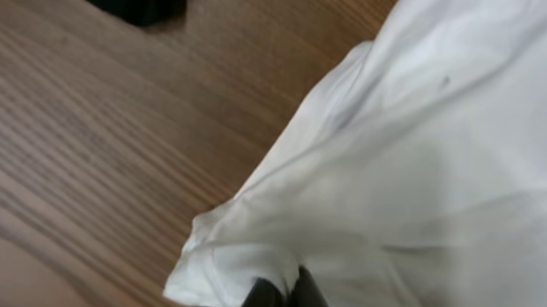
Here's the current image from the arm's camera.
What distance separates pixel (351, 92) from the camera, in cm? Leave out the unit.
21.3
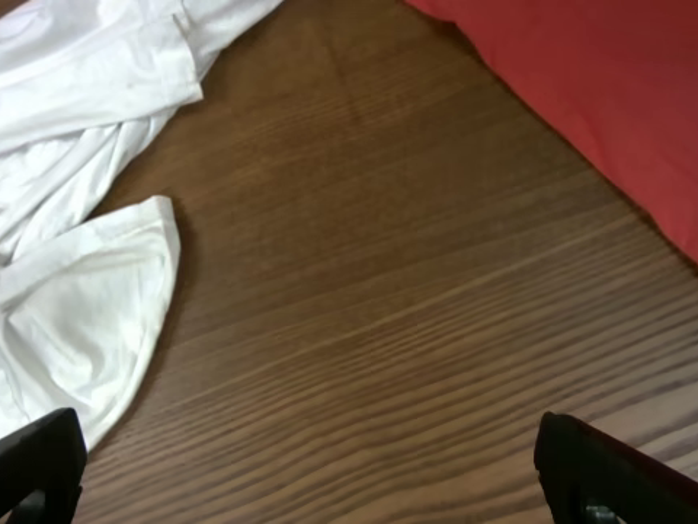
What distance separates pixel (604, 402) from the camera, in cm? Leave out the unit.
29.6
